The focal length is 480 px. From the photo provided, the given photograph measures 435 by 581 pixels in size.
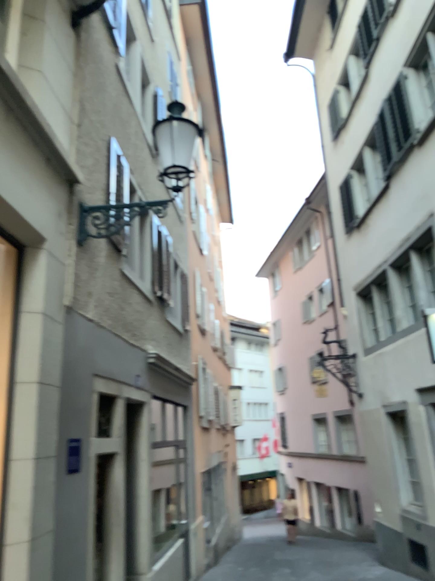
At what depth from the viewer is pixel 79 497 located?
4.12 meters

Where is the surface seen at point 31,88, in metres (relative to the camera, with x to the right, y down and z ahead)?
(-1.53, -1.64, 3.94)

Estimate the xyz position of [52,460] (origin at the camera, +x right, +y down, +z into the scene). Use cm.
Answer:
(-127, 131, 367)

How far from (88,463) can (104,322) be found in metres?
1.32

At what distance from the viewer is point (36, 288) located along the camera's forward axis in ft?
12.2

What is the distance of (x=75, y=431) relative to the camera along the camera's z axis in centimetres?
414

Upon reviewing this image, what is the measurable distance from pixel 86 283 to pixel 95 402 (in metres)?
1.15

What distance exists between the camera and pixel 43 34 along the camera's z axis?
434cm

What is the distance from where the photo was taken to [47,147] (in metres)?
3.95

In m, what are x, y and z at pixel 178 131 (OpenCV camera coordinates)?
(-0.37, -1.49, 4.56)

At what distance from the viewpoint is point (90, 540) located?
430 cm

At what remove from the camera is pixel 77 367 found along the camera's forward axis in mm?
4277

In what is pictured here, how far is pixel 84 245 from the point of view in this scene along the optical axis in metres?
4.57

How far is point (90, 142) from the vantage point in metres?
4.87
